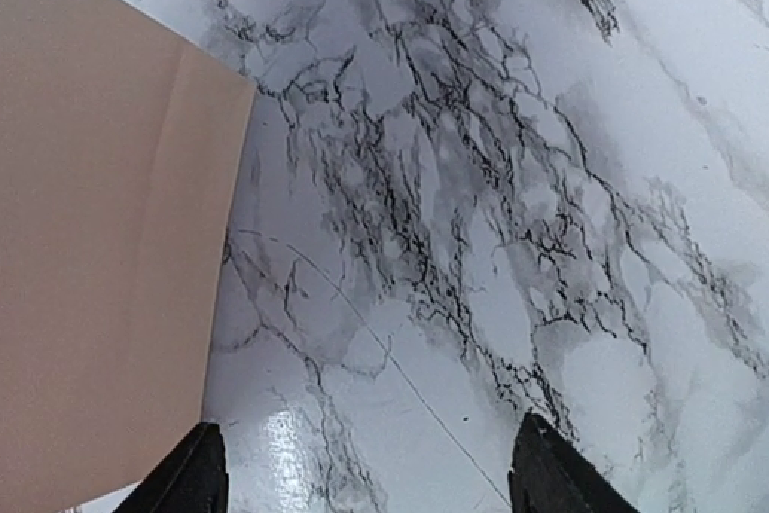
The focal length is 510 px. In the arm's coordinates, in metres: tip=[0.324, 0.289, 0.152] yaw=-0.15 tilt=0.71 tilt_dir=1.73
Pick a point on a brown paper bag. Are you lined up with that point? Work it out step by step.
Brown paper bag: at (70, 134)
Where the gripper would land if lowered straight down: (443, 365)
Gap right in the picture: about -0.112 m
Gap up in the picture: about 0.085 m
Picture right, in the arm's axes = (cos(yaw), sin(yaw)) = (cos(-0.15), sin(-0.15)) = (0.989, -0.149)
Picture up, in the arm's axes = (-sin(yaw), cos(yaw)) = (0.149, 0.989)
Move = gap right * picture right + gap up * picture up = -0.112 * (0.989, -0.149) + 0.085 * (0.149, 0.989) = (-0.098, 0.101) m
Goal = tip + move = (0.324, 0.289) + (-0.098, 0.101) = (0.226, 0.390) m
Length of the move = sqrt((-0.098)^2 + 0.101^2) = 0.141 m
Lined up (within 0.02 m)? 0.141 >= 0.02, so no
